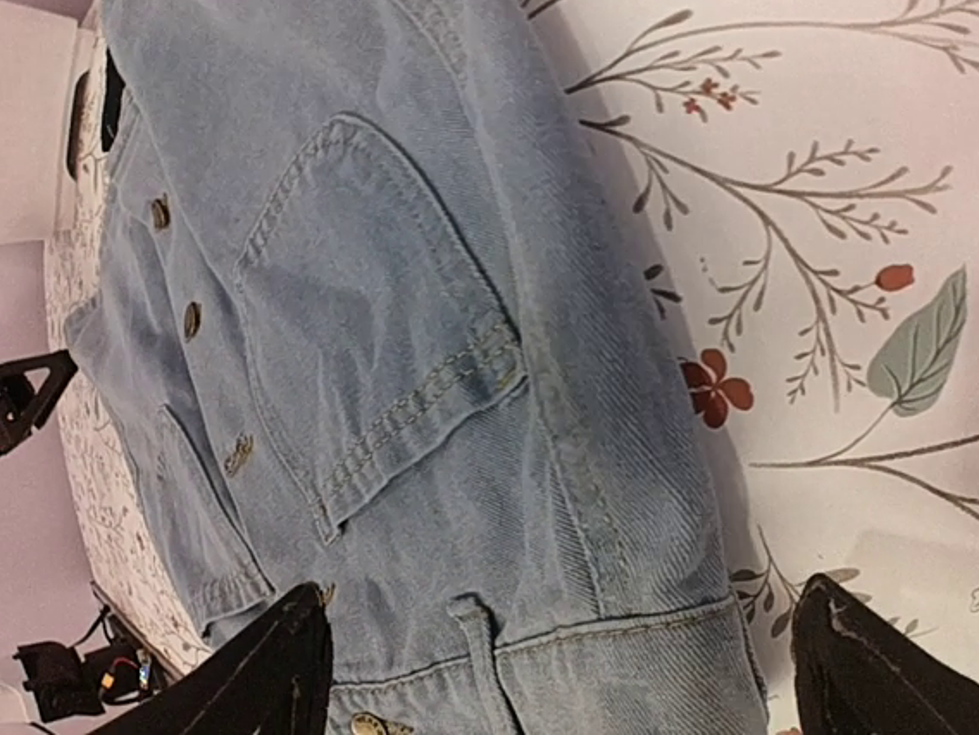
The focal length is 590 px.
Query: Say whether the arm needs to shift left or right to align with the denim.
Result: Left.
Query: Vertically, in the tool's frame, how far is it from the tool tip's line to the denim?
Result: Up: 0.2 cm.
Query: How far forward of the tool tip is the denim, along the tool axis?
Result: About 9.9 cm.
